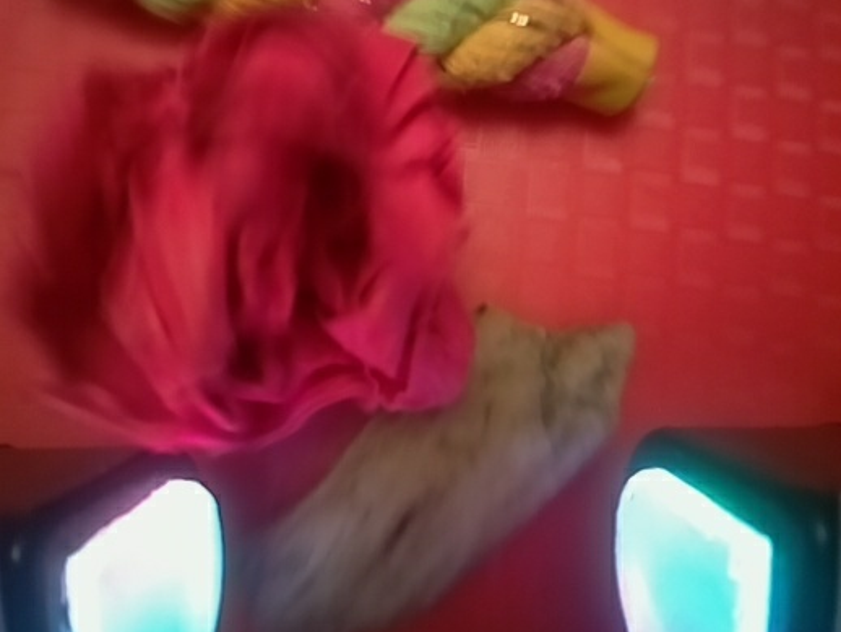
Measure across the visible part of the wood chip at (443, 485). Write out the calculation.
True size ~ 2.3 cm
Endpoints: (379, 418), (498, 542)
Size in pixels = sqrt((498 - 379)**2 + (542 - 418)**2) = 172 px
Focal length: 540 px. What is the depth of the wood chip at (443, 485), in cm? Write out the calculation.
Depth = focal length * true size / size in pixels = 540 * 2.3 / 172 = 7.2 cm
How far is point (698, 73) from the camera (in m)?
0.082
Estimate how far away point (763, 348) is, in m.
0.081
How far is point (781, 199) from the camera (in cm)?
8.2
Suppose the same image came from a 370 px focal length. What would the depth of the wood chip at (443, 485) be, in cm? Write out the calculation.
Depth = focal length * true size / size in pixels = 370 * 2.3 / 172 = 4.9 cm
